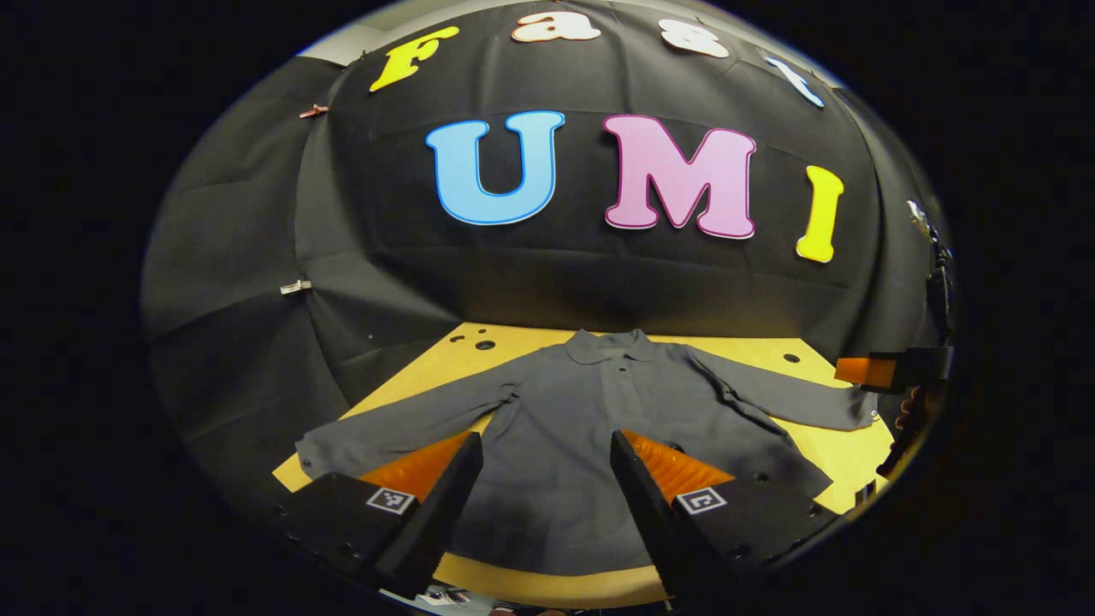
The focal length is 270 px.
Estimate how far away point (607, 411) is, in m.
0.405
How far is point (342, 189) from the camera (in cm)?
57.8
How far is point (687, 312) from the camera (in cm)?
63.8
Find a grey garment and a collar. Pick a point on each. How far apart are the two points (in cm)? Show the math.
Grey garment: at (545, 523), depth ~ 21.9 cm
Collar: at (633, 340), depth ~ 64.1 cm
Difference in the image plane ~ 28.4 cm
Depth difference = 64.1 - 21.9 = 42.2 cm
Distance = sqrt(difference in the image plane**2 + depth difference**2) = sqrt(28.4**2 + 42.2**2) = 50.9 cm
